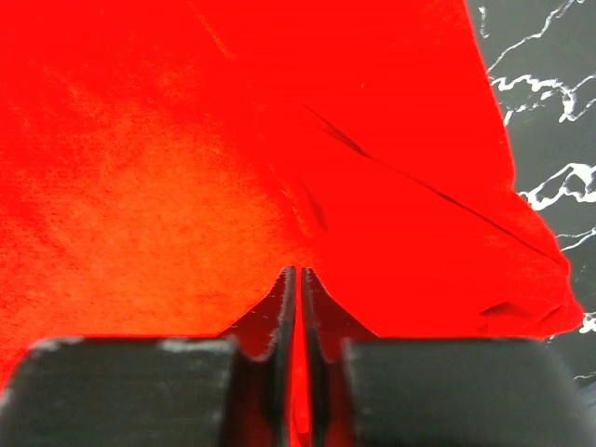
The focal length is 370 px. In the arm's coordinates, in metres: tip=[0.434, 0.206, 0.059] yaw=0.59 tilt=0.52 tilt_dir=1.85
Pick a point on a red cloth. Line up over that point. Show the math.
Red cloth: pixel (186, 168)
Where the gripper would land: (283, 233)
Offset right in the image ≈ -0.045 m
Offset up in the image ≈ 0.036 m
Image right, in the arm's axes = (cos(yaw), sin(yaw)) = (cos(0.59), sin(0.59)) = (0.831, 0.556)
Image up, in the arm's axes = (-sin(yaw), cos(yaw)) = (-0.556, 0.831)
Move = offset right × image right + offset up × image up = -0.045 × (0.831, 0.556) + 0.036 × (-0.556, 0.831) = (-0.057, 0.005) m
New position = tip + move = (0.434, 0.206) + (-0.057, 0.005) = (0.377, 0.211) m
Length of the move = √((-0.057)² + 0.005²) = 0.057 m
Lined up already (within 0.02 m)? 0.057 ≥ 0.02, so no
